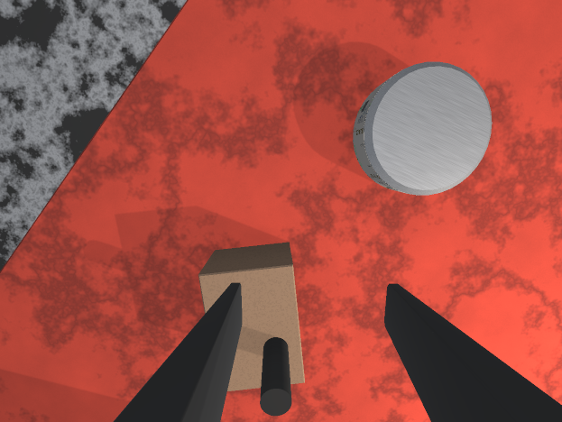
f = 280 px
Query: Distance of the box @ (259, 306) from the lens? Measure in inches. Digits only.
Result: 7.1
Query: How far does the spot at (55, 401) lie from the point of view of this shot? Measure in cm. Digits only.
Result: 24.7
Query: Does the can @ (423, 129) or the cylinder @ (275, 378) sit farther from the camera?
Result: can
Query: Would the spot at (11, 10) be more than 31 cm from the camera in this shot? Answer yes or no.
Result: yes
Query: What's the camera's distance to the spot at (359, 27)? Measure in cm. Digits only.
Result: 19.6
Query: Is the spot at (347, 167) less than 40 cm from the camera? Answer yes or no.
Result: yes
